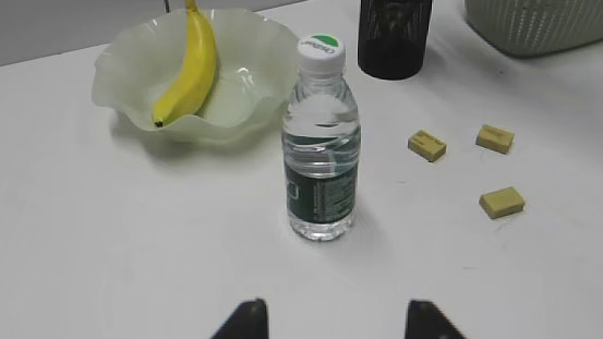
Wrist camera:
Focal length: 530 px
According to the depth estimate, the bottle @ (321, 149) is 37.6 cm from the camera.
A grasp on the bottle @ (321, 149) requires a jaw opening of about 5.7 cm.
